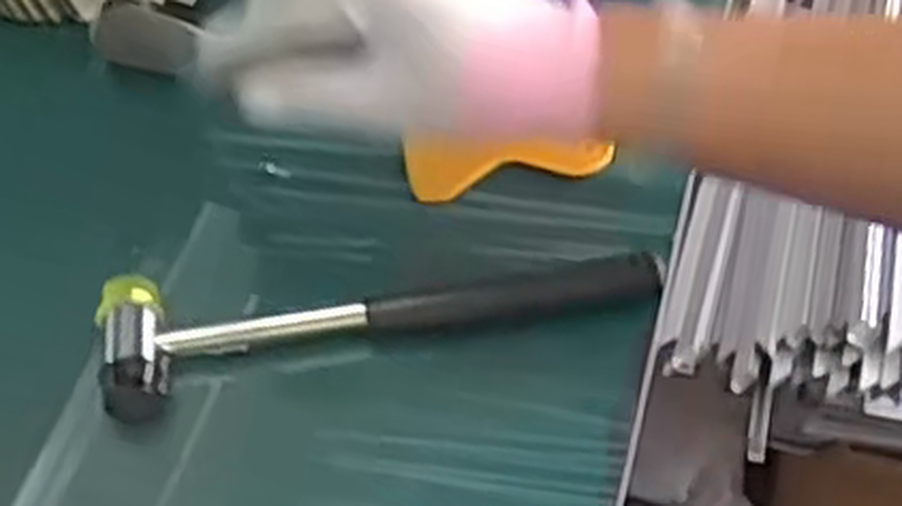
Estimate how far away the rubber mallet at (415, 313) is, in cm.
56.7
